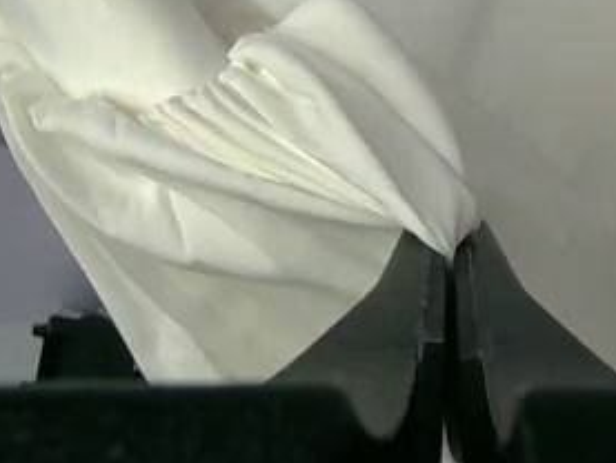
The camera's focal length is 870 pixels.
distance from camera to the spot at pixel x=7, y=317? (Unit: cm) No need to be exact. Leave out the unit. -> 99
What's the z-distance of the spot at pixel x=76, y=339 from the camera? (Unit: cm) No need to be exact. Leave out the unit. -> 67
Let me check the distance from the spot at pixel x=163, y=83 to the spot at pixel x=550, y=125. (Unit: cm) No need to be exact. Leave out the unit. -> 45
distance from camera to the spot at pixel x=18, y=76? (Unit: cm) No need to be exact. Leave out the unit. -> 25
How far does the spot at pixel x=76, y=339 sit from the spot at pixel x=101, y=328? (Unit: cm) No need to be exact. Leave out the unit. -> 2
